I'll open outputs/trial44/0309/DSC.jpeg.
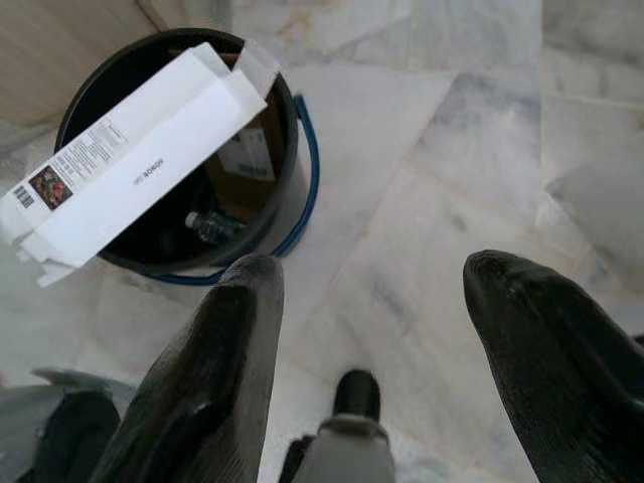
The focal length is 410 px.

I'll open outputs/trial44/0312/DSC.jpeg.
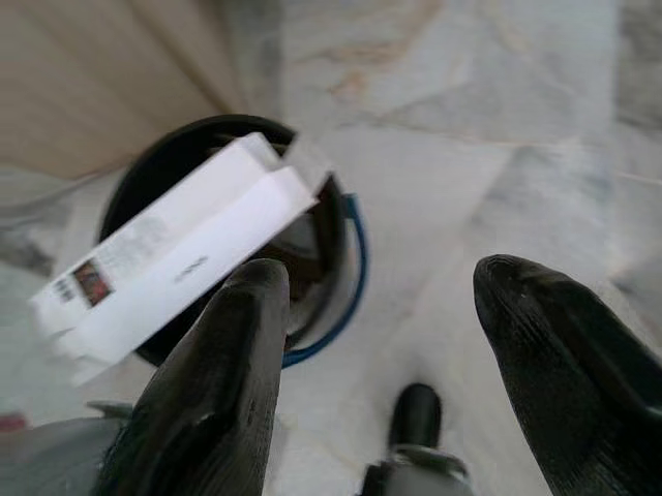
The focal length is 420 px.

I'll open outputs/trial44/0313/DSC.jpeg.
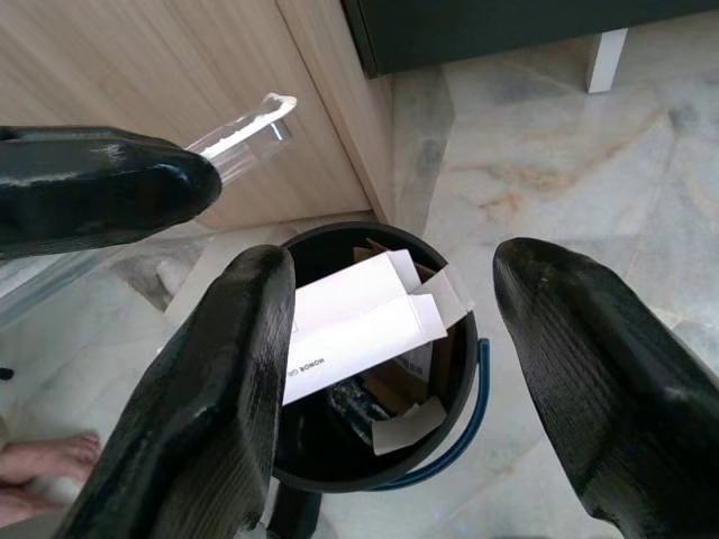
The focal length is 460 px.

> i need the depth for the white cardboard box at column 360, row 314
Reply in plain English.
Somewhere near 20 in.
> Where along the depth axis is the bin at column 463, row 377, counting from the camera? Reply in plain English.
I'd say 19 in.
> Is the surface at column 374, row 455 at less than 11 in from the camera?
nope
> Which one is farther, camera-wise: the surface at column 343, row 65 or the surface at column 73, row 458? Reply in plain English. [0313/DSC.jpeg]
The surface at column 73, row 458 is the more distant one.
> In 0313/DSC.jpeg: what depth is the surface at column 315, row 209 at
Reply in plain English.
Depth: 31 in.
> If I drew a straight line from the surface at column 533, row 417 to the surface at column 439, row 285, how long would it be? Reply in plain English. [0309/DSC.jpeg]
~24 in
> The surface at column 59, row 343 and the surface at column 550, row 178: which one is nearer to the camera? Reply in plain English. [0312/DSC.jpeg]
The surface at column 59, row 343 is the nearer one.
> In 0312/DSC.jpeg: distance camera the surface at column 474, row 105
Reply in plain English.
Roughly 28 in.
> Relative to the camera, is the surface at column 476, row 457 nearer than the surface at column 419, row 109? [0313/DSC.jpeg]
yep
